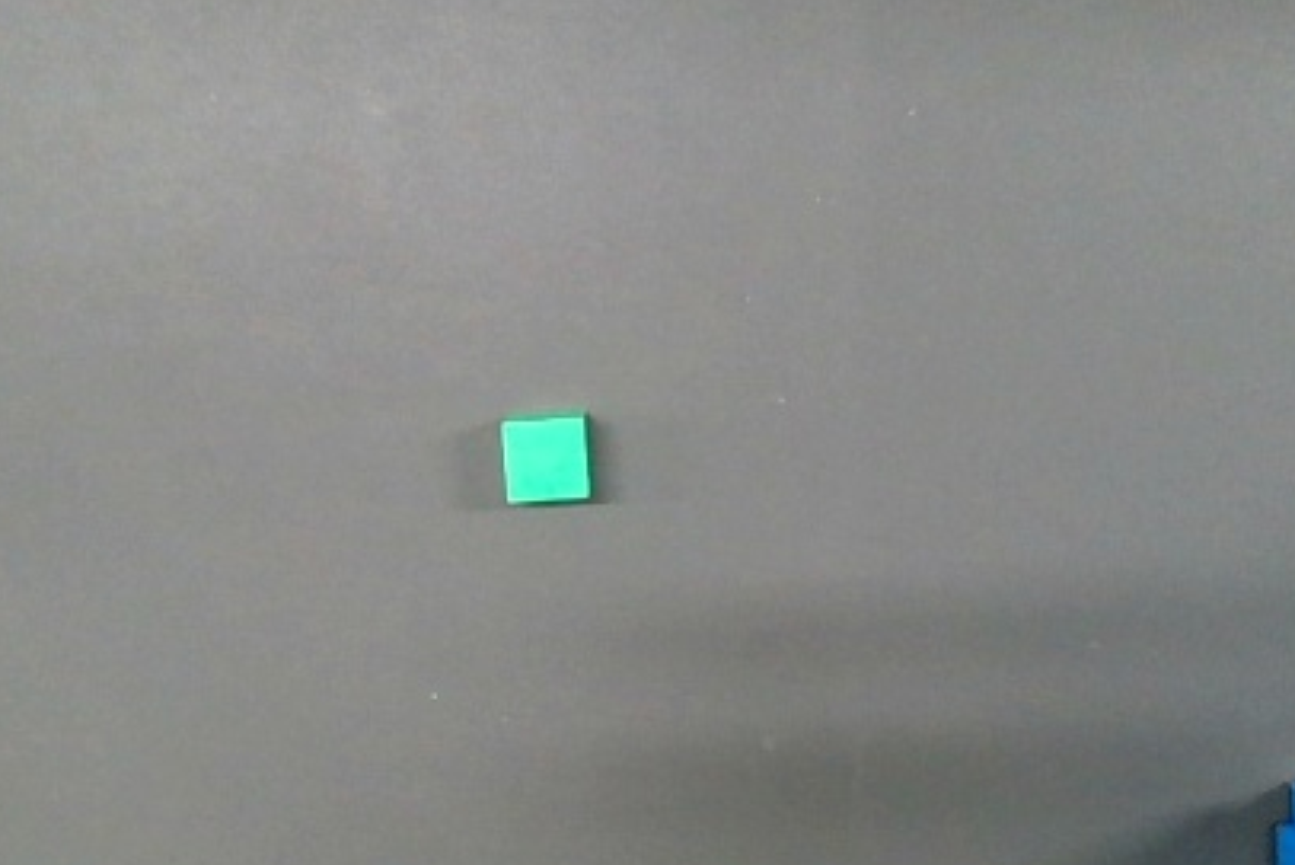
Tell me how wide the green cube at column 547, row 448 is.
37 mm.
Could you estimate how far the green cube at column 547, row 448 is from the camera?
544 mm.
